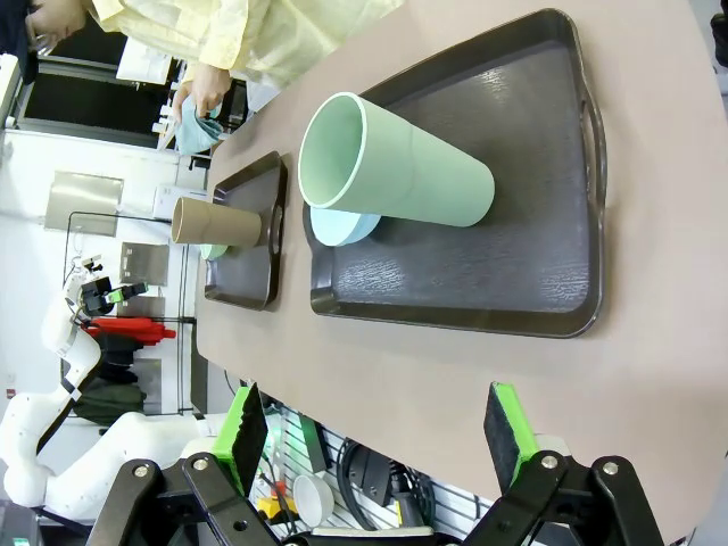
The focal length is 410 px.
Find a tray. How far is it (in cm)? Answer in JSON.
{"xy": [504, 96], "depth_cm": 35.3}
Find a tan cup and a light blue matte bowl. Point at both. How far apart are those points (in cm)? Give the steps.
Tan cup: pixel (200, 222), depth ≈ 66.7 cm
Light blue matte bowl: pixel (337, 228), depth ≈ 46.3 cm
Gap across the image ≈ 25.7 cm
Depth gap = 66.7 − 46.3 = 20.4 cm
Distance = √(gap across the image² + depth gap²) = √(25.7² + 20.4²) = 32.8 cm
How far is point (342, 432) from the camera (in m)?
0.53
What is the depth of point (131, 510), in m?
0.08
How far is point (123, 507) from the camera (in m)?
0.08
